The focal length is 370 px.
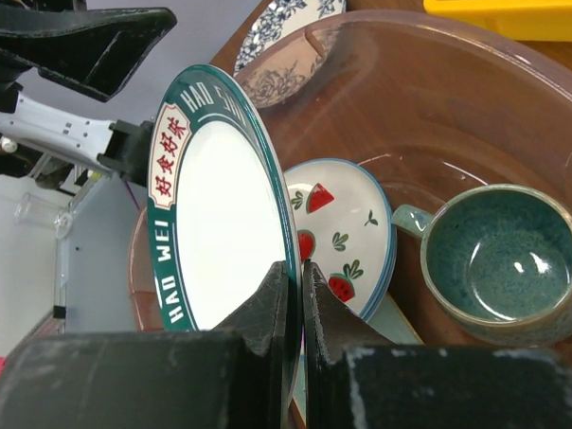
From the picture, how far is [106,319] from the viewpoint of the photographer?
681 mm

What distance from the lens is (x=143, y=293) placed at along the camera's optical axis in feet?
1.153

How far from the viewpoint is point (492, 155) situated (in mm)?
296

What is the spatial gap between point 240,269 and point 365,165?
0.248m

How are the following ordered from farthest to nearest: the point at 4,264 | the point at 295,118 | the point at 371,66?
the point at 4,264
the point at 295,118
the point at 371,66

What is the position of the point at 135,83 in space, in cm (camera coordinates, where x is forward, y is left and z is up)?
(76.7, 30.3, 26.4)

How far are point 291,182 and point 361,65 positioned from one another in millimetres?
149

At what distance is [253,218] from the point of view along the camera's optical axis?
18.7cm

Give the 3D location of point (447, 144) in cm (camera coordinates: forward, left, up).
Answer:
(34.4, -15.1, 6.6)

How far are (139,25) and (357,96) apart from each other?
0.623ft

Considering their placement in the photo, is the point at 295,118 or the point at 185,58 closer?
the point at 295,118

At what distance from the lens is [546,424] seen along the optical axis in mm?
28

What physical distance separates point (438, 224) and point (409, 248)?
0.316 ft

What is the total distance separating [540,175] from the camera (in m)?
0.242

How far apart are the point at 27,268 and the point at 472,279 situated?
3.149ft

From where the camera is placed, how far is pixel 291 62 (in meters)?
0.322

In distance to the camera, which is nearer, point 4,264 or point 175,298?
point 175,298

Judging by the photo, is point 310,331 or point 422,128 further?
point 422,128

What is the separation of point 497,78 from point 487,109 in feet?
0.141

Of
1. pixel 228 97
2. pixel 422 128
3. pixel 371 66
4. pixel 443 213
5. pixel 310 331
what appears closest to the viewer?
pixel 310 331

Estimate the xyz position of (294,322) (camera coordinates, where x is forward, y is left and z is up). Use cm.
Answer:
(11.5, -0.3, -3.3)

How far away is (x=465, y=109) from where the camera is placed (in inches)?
10.47

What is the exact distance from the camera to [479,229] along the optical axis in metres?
0.289
